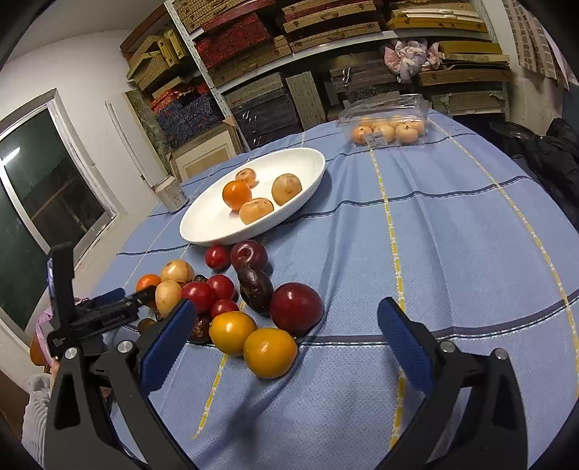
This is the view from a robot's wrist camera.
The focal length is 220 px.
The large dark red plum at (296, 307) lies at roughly 15.2 cm from the camera.
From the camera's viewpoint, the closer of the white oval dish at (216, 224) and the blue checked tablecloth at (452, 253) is the blue checked tablecloth.
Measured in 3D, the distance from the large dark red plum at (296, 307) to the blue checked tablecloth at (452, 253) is 14.4 cm.
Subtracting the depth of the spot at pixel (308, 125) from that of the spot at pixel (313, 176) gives -94.8 cm.
